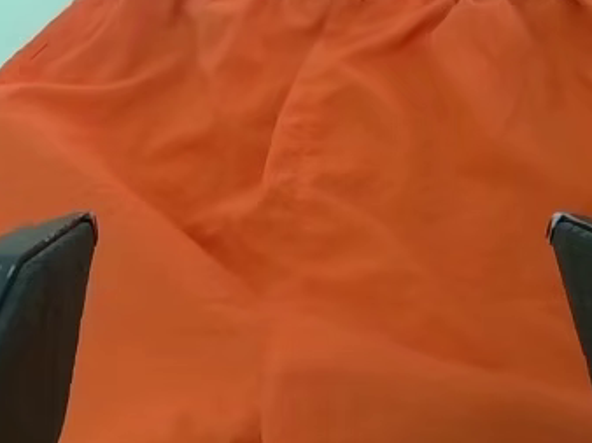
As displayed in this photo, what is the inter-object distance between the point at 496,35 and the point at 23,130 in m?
0.230

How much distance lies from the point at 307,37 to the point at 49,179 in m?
0.142

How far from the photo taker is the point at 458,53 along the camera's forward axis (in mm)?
307

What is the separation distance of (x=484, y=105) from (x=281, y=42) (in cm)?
10.7

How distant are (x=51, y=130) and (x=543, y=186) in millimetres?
231

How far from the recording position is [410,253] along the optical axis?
10.47 inches

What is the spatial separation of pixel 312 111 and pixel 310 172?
0.033 m

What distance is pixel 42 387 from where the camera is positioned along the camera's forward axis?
7.9cm

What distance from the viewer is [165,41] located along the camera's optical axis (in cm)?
36.6

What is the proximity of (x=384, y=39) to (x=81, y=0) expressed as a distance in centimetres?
18.7

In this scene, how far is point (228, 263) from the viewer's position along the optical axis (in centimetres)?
28.2

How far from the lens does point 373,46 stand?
32.1 centimetres

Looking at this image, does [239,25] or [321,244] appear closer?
[321,244]

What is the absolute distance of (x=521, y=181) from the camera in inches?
10.67

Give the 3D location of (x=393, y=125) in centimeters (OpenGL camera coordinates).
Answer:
(4.1, 4.1, -29.7)

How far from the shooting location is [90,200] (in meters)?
0.310

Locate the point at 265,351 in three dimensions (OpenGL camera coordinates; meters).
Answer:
(-0.011, -0.047, -0.254)

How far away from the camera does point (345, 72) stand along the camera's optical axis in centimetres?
31.7

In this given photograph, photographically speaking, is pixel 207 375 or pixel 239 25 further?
pixel 239 25

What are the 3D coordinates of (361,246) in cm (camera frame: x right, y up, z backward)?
(2.5, -0.9, -27.2)
